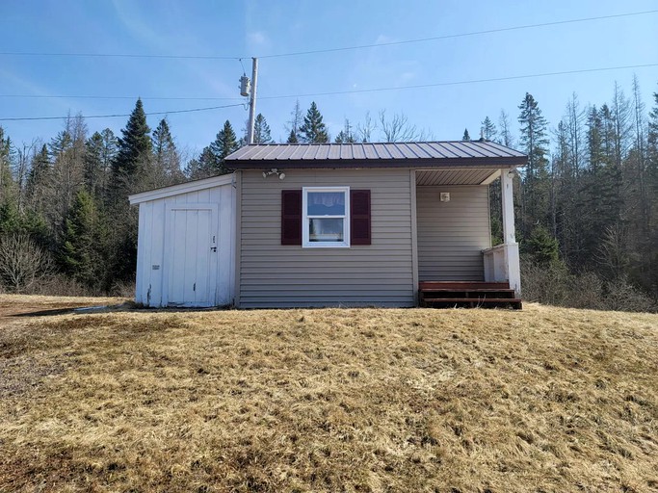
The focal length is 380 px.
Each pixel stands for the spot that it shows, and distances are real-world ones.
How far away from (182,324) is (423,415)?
3.60 m

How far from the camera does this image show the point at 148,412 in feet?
9.60

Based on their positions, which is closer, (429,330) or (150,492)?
(150,492)

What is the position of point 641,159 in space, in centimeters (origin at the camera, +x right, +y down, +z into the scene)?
(1948, -544, 2366)

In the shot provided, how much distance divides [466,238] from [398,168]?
9.17ft

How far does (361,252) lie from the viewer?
717cm

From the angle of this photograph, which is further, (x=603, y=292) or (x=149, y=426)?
(x=603, y=292)

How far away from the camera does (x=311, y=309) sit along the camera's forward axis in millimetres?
6398

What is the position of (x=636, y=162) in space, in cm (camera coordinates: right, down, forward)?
(1936, -531, 2388)

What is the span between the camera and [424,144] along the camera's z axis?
8820mm

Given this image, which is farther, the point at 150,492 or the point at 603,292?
the point at 603,292

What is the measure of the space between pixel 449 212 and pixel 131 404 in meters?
7.62

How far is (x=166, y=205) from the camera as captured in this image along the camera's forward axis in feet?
24.8

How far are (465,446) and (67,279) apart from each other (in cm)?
2364

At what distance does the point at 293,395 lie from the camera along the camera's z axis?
3227 millimetres

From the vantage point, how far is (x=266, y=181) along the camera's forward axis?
23.9 feet

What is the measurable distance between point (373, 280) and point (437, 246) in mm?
2540

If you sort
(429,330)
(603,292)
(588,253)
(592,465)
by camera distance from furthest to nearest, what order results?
(588,253)
(603,292)
(429,330)
(592,465)

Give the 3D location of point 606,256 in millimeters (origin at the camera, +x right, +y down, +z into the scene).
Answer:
(15444, 563, 21094)

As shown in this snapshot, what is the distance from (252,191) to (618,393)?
609 cm

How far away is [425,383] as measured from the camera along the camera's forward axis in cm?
350

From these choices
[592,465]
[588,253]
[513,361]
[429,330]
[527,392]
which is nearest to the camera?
[592,465]

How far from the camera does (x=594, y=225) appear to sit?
917 inches
